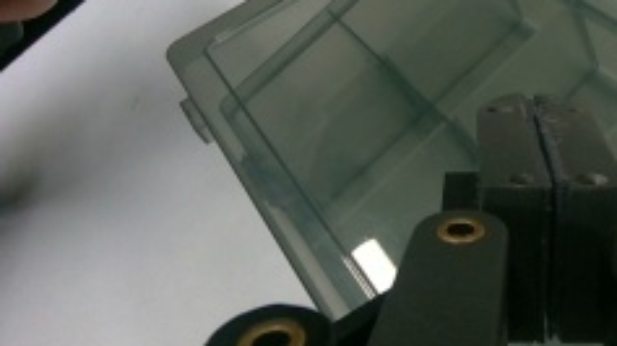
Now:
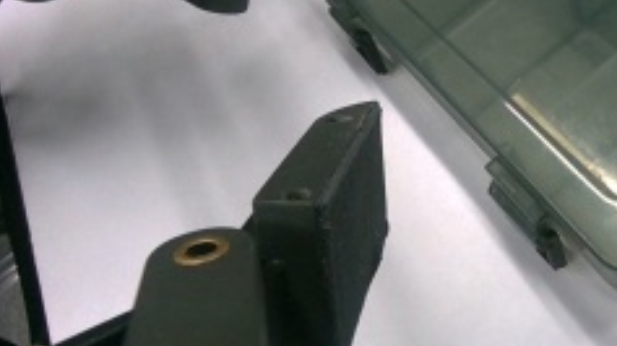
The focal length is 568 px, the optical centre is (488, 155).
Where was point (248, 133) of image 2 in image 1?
[182, 287]
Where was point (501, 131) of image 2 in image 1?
hidden
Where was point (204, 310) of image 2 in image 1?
on the gripper
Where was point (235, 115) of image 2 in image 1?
[171, 267]
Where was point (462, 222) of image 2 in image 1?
out of view
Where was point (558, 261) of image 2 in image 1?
out of view
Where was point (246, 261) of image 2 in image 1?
on the gripper
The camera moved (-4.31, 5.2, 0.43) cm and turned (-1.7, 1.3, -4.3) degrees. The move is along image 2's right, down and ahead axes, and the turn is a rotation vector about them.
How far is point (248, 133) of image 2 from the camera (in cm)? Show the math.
Match in image 1: (182, 287)
Lens distortion: small
With the camera's turn undone = (182, 287) rotated by (1.7, -1.3, 4.3) degrees = (159, 247)
Disparity in y = 247 − 133 = 114 px
Pixels from centre = 247 − 155 = 92 px
Depth = (focal length × move down − pixels from centre × move ahead) / disparity = (568 × 5.2 − 92 × 0.43) / 114 = (2953.6 − 39.56) / 114 = 2914.04 / 114 = 25.6 cm
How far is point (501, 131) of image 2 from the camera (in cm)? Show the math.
Match in image 1: hidden, so can't triangulate
Estimated depth ≈ 16.0 cm
